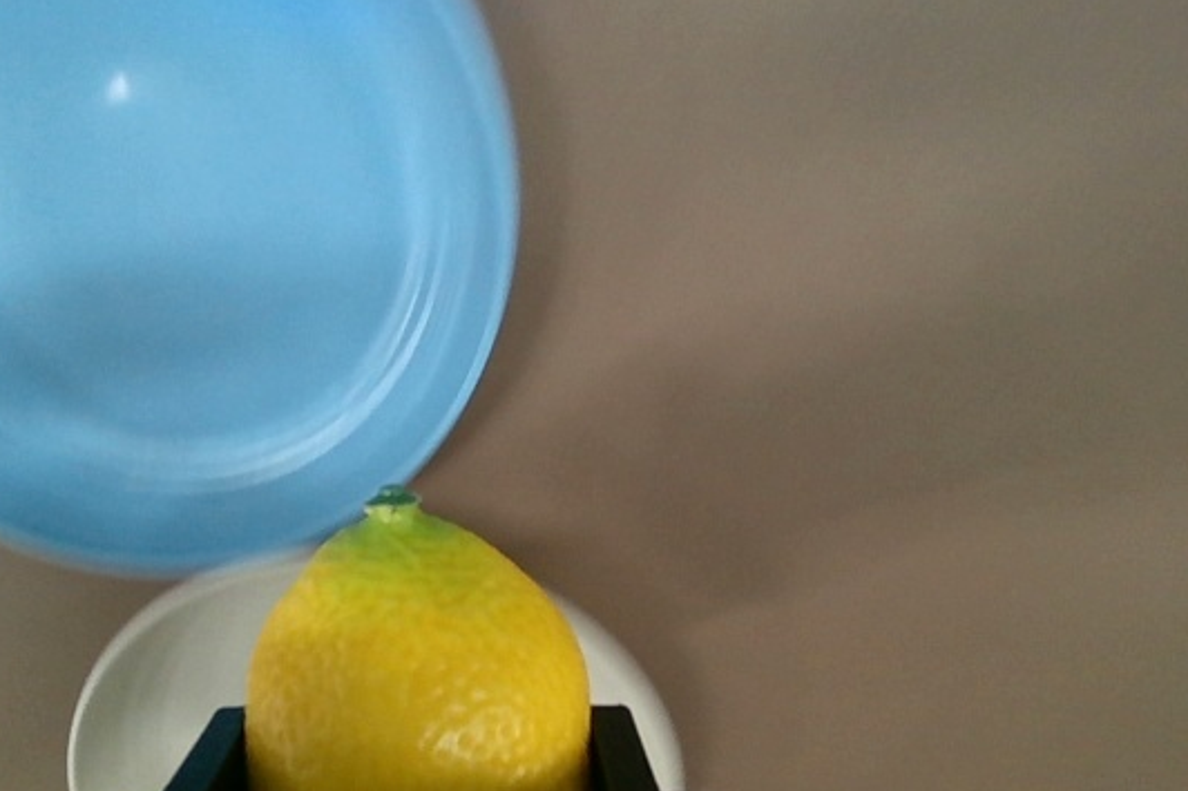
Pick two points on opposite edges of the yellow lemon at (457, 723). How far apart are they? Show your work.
True span ~ 5.3 cm
Edges: (246, 723), (588, 723)
Span in pixels = 588 - 246 = 342 px
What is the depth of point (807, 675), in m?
0.280
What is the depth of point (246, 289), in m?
0.230
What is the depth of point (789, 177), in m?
0.223
